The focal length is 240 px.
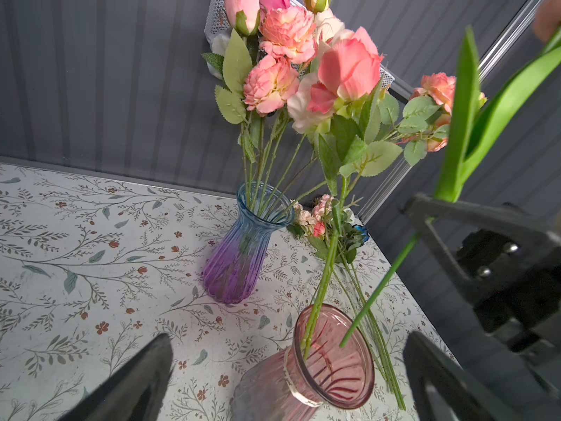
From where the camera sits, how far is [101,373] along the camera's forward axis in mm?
325

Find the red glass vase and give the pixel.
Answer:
(330,364)

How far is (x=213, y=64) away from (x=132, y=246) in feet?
1.180

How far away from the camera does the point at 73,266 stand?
40.1 centimetres

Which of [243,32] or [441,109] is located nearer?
[243,32]

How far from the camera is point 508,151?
2.116 feet

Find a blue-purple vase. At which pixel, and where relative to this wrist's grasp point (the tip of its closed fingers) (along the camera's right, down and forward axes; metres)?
(239, 255), offset (-0.071, 0.020, 0.305)

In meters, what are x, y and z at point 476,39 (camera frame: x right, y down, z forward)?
(0.562, -0.459, 0.657)

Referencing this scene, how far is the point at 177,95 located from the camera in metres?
0.533

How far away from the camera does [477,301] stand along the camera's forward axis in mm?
161

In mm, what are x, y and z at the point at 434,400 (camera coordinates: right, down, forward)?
(52, 60, 77)

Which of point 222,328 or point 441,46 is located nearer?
point 222,328

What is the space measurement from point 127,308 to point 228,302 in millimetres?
163

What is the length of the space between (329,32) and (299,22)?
97 millimetres

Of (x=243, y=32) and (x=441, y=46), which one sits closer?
(x=243, y=32)

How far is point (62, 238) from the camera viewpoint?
42.6cm

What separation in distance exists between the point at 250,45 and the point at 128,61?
0.312 meters

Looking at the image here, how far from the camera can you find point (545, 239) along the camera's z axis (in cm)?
13.5

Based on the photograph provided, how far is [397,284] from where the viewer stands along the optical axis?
30.59 inches
